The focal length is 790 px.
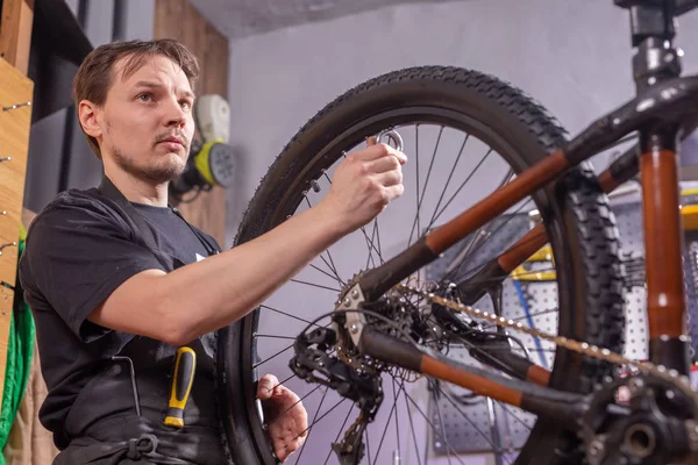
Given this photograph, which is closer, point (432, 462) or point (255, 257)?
point (255, 257)

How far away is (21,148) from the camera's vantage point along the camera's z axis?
1.74 m

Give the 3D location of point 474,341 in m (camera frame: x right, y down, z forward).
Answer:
(0.16, 0.14, 0.98)

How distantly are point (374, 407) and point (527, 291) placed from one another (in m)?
1.55

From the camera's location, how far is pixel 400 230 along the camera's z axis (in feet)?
9.05

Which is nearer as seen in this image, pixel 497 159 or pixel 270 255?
pixel 270 255

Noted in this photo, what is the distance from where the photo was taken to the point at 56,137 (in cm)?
217

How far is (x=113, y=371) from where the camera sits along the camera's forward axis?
1.02 m

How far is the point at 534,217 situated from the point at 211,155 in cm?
170

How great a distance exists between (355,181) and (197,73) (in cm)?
66

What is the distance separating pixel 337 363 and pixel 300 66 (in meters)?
2.46

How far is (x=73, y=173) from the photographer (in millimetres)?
2166

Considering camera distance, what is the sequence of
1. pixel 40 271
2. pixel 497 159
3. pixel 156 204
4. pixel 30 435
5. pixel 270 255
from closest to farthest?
1. pixel 270 255
2. pixel 40 271
3. pixel 156 204
4. pixel 30 435
5. pixel 497 159

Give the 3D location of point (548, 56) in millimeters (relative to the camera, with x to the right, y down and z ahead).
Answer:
(713, -630, 2816)

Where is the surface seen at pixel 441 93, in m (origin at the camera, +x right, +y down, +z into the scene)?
(0.11, -0.16, 0.92)

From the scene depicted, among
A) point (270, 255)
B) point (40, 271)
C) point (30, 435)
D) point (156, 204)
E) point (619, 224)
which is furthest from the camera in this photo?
point (619, 224)

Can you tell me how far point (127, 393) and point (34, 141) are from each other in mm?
1317

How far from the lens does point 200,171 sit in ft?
9.02

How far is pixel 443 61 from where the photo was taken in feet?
9.64

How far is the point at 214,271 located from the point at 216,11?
258 centimetres

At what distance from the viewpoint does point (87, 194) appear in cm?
111

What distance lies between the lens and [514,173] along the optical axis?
2.86 ft

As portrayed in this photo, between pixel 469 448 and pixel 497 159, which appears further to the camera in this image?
pixel 497 159
